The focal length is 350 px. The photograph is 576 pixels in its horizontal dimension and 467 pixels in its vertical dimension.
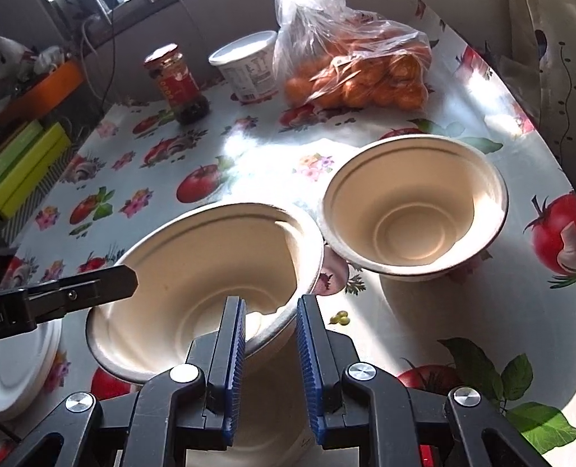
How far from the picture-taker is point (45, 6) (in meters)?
0.60

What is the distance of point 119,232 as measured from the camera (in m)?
0.41

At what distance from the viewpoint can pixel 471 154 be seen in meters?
0.22

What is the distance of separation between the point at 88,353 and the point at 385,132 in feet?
1.27

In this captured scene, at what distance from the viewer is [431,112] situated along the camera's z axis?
351 mm

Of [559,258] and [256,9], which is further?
[256,9]

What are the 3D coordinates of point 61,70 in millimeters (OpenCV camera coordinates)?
(-573, -413, 666)

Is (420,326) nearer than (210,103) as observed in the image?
Yes

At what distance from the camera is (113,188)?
50.6 cm

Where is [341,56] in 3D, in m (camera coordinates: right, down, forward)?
(0.070, -0.220, 0.389)

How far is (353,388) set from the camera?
0.08 meters

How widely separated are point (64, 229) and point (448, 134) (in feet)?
1.86

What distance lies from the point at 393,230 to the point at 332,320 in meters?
0.09

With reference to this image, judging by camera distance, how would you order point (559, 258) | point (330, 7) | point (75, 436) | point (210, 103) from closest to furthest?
point (75, 436) → point (559, 258) → point (330, 7) → point (210, 103)

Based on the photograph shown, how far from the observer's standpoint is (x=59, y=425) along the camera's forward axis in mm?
55

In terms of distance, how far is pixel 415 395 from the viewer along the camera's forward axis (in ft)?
0.25

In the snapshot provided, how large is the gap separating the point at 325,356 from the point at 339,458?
130 mm

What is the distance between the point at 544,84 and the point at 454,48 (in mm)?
144

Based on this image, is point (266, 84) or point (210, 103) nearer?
point (266, 84)

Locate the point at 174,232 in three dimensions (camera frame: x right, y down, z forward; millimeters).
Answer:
(-73, 0, 215)

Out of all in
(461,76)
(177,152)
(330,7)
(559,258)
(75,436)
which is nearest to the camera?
(75,436)

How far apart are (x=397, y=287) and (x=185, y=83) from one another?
470 mm

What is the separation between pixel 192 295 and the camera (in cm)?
21.2
